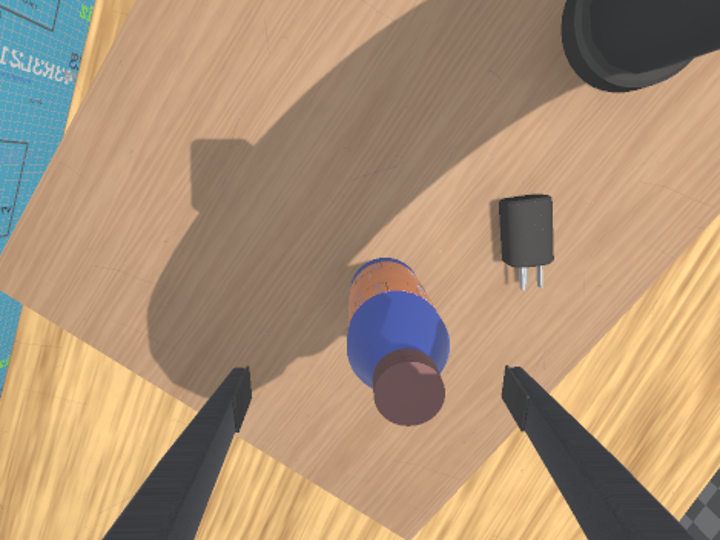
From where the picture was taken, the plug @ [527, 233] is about 27.7 cm away.
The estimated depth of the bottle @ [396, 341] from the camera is 18.7 cm.
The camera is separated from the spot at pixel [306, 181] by 30.0 cm.
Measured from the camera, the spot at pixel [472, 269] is 31.6 cm away.
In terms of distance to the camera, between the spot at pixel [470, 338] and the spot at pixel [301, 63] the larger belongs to the spot at pixel [470, 338].
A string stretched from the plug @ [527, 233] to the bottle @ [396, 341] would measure 14.4 cm.
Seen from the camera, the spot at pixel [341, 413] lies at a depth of 34.3 cm.
